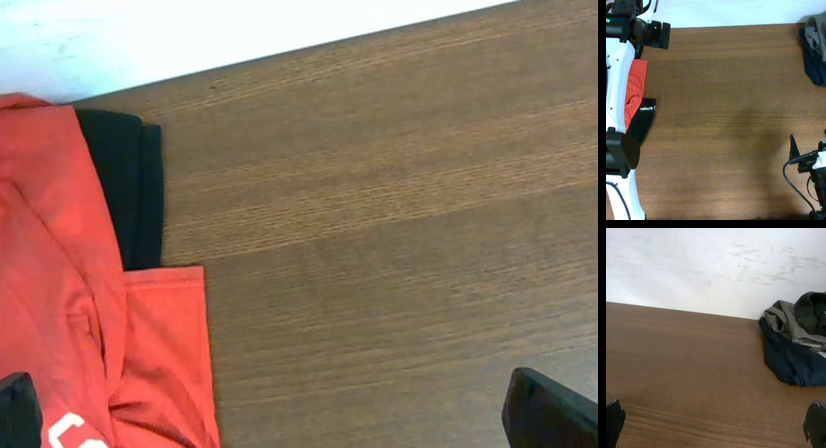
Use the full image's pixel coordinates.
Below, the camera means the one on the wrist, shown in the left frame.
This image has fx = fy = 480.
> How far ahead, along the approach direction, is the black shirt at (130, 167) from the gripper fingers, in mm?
272 mm
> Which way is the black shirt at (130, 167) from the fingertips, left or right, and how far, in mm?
Left by 109 mm
